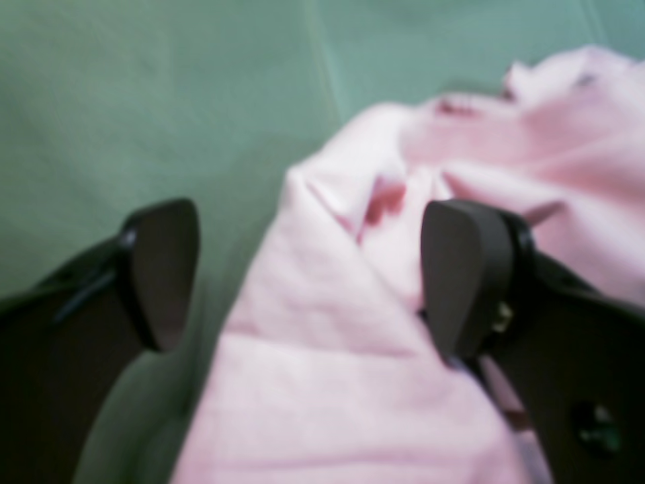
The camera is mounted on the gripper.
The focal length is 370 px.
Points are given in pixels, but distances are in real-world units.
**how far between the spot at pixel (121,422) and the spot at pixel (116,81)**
Somewhere around 135 millimetres.

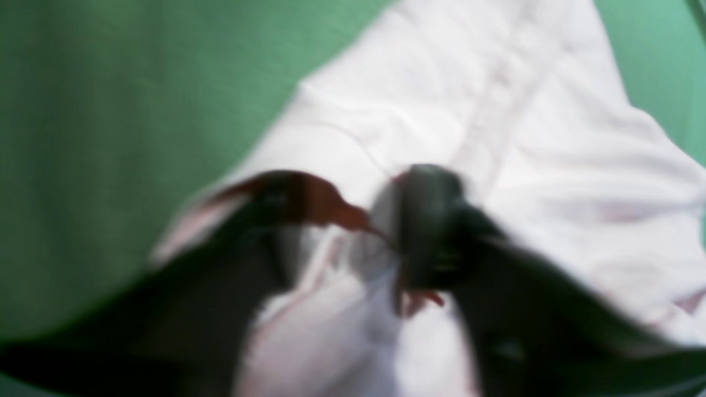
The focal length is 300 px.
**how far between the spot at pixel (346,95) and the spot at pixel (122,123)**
Somewhere around 80 millimetres.

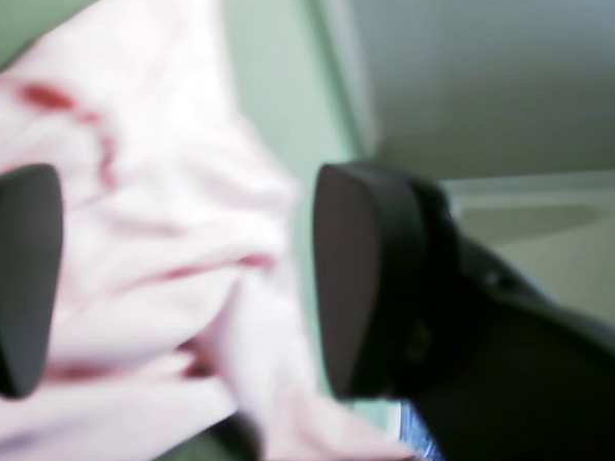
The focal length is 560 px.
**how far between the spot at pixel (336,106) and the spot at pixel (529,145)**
Somewhere around 412 millimetres.

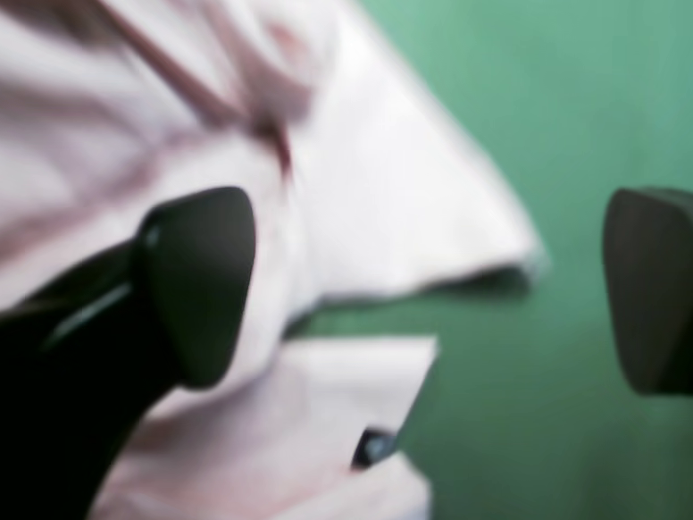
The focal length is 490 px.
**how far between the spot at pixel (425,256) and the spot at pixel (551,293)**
Somewhere around 76 millimetres.

